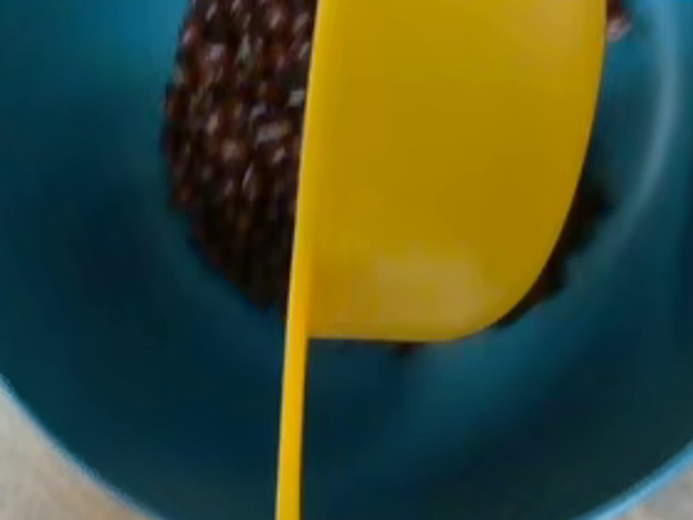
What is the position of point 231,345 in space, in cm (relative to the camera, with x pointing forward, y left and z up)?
(19.5, 2.8, -2.1)

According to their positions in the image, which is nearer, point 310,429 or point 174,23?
point 310,429

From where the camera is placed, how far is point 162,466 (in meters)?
0.157

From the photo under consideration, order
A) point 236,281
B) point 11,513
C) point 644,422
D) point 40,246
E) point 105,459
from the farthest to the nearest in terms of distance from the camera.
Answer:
point 11,513, point 236,281, point 40,246, point 105,459, point 644,422

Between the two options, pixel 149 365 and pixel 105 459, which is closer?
pixel 105 459

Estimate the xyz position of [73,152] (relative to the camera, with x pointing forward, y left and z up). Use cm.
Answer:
(19.0, 6.6, 2.6)

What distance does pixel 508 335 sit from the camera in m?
0.182

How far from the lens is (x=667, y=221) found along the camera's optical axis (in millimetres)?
165

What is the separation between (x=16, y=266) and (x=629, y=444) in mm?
127

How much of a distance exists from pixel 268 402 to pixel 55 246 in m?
0.061

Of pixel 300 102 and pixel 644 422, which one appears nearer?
pixel 644 422

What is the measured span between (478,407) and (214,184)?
3.23 inches

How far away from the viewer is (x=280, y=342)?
19.5cm

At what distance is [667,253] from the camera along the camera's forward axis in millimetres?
161

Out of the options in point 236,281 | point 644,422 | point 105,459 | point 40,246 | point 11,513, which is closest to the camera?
point 644,422

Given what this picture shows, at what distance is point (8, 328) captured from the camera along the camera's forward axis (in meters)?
0.163

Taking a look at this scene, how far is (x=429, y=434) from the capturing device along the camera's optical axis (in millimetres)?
175

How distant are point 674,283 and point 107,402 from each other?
0.115 meters

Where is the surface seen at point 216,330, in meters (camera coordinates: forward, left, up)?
(0.196, 0.032, -0.017)

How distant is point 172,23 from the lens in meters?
0.201

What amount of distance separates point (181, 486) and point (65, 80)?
10.0 centimetres

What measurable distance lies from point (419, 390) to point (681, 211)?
67 millimetres

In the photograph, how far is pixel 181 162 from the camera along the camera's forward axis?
20.1cm
